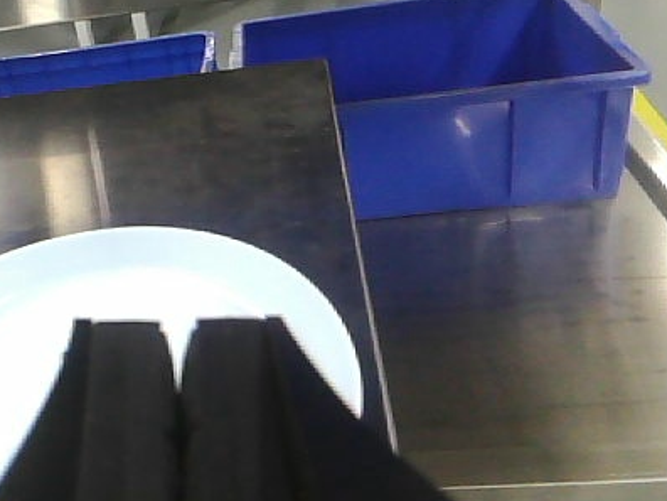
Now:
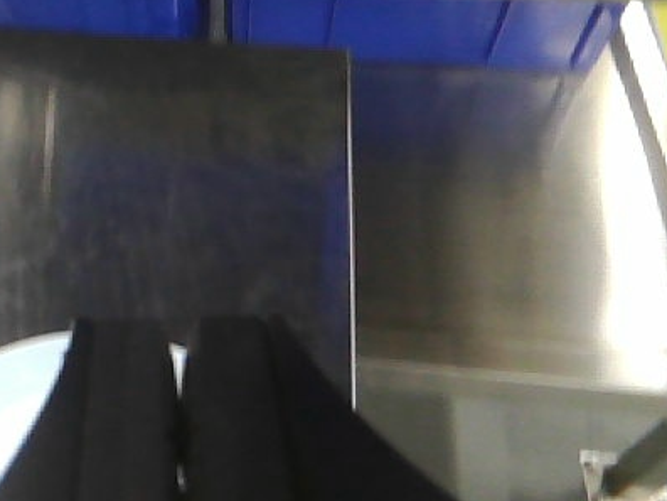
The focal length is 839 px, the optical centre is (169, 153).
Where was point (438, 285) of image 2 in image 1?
[516, 404]
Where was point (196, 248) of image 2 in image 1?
[197, 188]
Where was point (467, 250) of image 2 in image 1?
[539, 367]
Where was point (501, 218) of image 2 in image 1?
[567, 333]
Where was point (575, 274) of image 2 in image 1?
[661, 371]
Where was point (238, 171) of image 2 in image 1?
[233, 137]
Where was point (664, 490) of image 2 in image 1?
out of view
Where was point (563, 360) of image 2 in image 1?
out of view
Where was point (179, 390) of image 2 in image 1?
on the gripper
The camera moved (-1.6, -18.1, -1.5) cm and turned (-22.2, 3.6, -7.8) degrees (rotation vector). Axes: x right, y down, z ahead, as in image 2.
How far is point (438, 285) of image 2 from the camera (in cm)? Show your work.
Match in image 1: (516, 404)
Lens distortion: small
Corrected for the turn = (516, 404) rotated by (22.2, -3.6, 7.8) degrees = (428, 109)
Shift in y = 109 - 285 = -176 px
Pixels from centre = 109 - 153 = -44 px
Depth = (focal length * move down - pixels from centre * move ahead) / shift = (839 * (-18.1) - (-44) * (-1.5)) / (-176) = (-15185.9 - 66) / (-176) = -15251.9 / (-176) = 86.7 cm
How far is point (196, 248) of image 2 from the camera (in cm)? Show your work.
Match in image 1: (197, 188)
Lens distortion: small
Corrected for the turn = (197, 188) rotated by (22.2, -3.6, 7.8) degrees = (162, -148)
Shift in y = -148 - 248 = -396 px
Pixels from centre = -148 - 153 = -301 px
Depth = (focal length * move down - pixels from centre * move ahead) / shift = (839 * (-18.1) - (-301) * (-1.5)) / (-396) = (-15185.9 - 451.5) / (-396) = -15637.4 / (-396) = 39.5 cm
